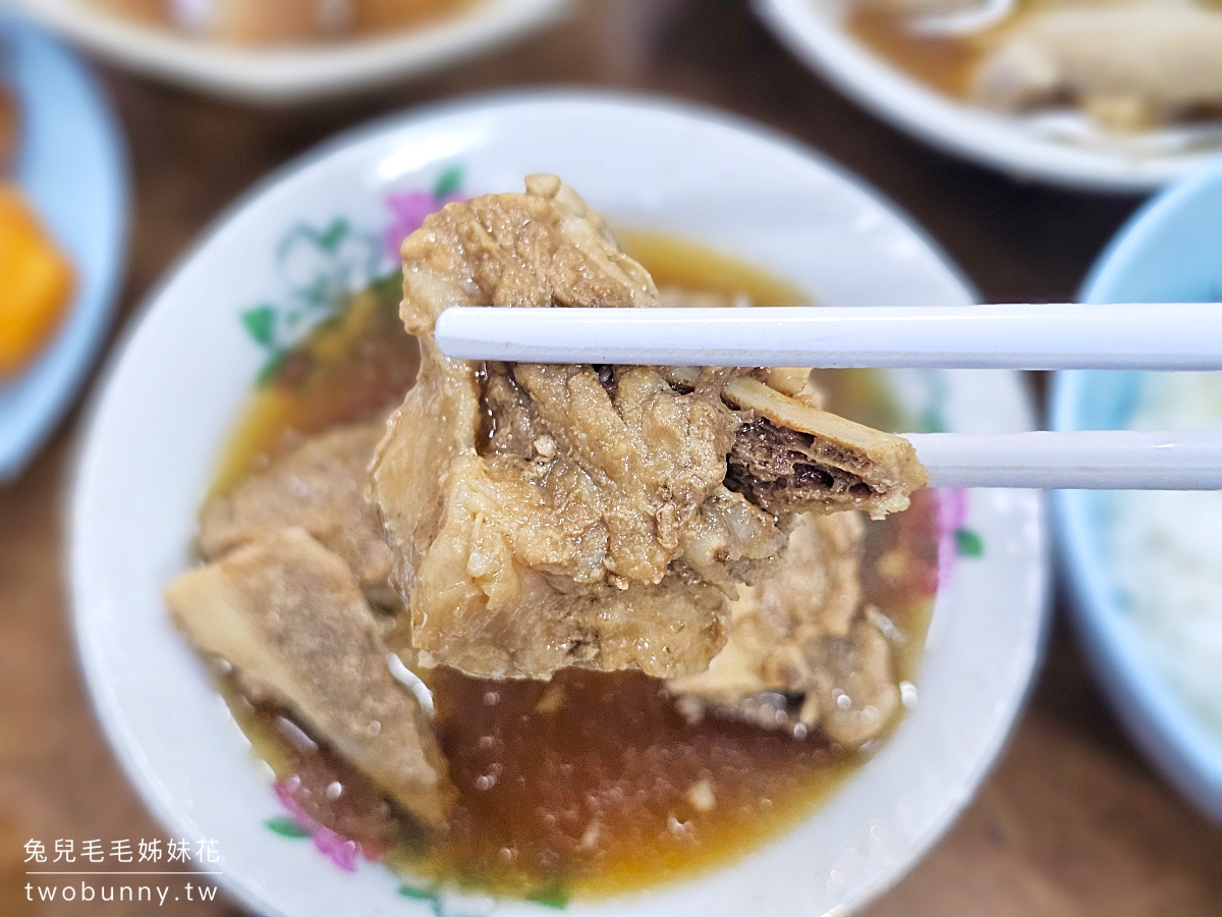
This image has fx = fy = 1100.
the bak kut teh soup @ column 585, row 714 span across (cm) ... 11.7
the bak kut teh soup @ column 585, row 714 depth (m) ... 0.178
